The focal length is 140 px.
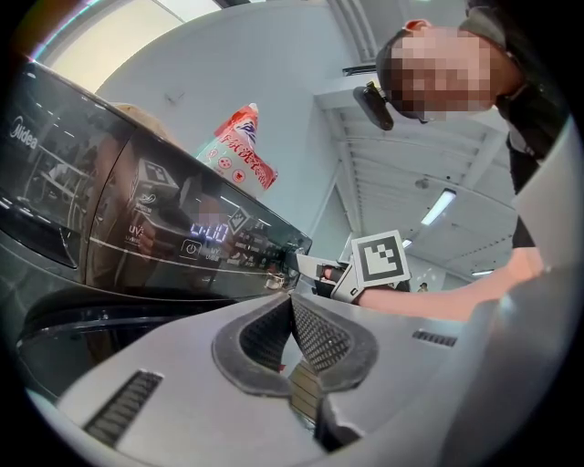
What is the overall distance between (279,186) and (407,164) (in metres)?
2.00

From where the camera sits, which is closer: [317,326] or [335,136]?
[317,326]

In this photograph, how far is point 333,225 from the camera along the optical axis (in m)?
3.18

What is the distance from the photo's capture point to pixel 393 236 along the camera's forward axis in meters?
0.15

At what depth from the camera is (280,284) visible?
26.4 cm

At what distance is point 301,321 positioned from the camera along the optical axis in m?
0.09

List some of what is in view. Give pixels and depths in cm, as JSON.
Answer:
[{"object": "lit display", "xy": [209, 232], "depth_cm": 12.7}]

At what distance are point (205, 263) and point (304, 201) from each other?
1565mm

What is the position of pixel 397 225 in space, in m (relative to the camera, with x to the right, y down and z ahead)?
(3.160, -0.119, 3.434)

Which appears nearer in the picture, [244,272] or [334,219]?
[244,272]

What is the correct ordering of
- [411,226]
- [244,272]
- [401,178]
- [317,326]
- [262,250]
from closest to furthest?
[317,326] < [244,272] < [262,250] < [401,178] < [411,226]

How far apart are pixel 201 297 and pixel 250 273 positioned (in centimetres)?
7.4

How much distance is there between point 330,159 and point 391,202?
193.9 cm

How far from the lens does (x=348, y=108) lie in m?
1.32

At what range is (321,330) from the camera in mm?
71

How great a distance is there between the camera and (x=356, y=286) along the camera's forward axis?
0.15 meters

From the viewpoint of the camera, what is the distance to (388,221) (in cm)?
351.8

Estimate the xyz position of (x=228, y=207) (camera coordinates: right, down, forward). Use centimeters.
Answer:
(-6.6, -2.4, 13.9)
